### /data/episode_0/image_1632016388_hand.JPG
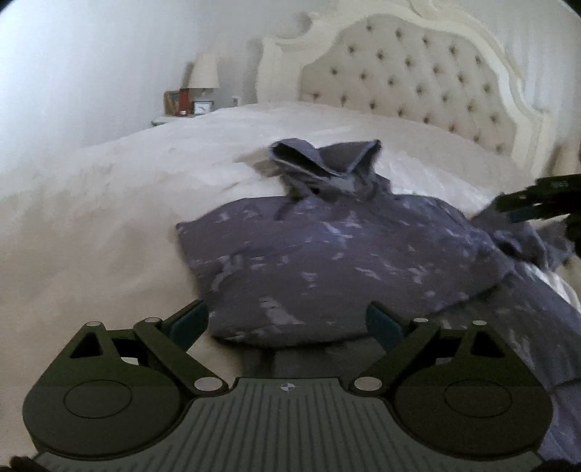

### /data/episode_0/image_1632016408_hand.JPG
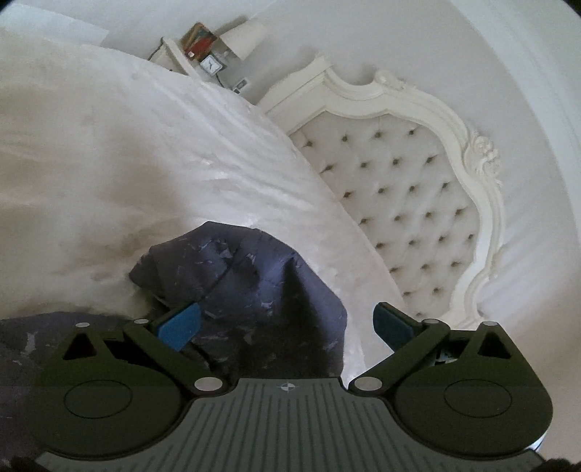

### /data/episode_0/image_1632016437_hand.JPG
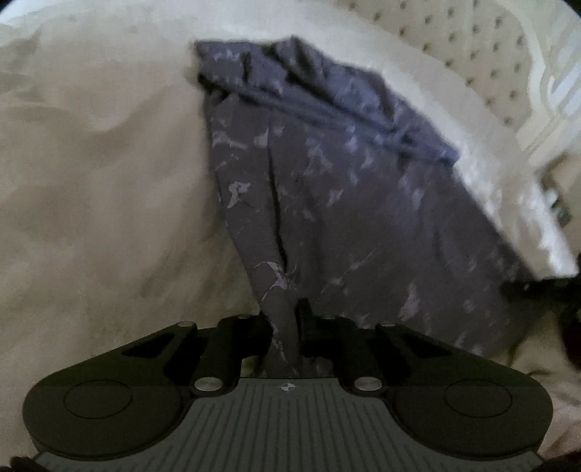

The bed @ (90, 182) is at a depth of 163 mm.
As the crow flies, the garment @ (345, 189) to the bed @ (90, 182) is 218 mm.
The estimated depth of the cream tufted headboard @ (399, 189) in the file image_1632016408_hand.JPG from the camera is 1264 mm.
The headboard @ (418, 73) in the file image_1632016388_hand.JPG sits 1116 mm from the camera.
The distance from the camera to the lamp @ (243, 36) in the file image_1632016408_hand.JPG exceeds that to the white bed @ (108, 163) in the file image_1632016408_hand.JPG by 828 mm.
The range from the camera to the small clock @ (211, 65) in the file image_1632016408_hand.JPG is 1139 mm.
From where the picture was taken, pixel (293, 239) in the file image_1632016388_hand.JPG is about 281 mm away.
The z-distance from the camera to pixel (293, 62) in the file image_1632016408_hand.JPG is 1242 mm.
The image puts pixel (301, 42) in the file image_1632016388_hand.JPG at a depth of 1235 mm.
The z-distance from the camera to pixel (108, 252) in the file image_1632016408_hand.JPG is 254 mm.
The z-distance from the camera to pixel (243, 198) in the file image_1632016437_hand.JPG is 200 mm.
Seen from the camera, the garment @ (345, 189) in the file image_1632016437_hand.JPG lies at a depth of 249 mm.
